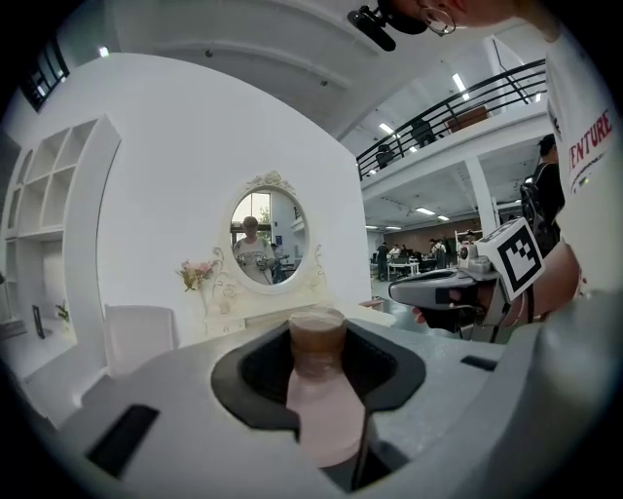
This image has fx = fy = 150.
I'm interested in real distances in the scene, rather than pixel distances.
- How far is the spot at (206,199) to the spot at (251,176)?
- approx 287 mm
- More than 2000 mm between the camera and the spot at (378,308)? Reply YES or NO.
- NO
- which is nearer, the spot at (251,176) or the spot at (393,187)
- The spot at (251,176).
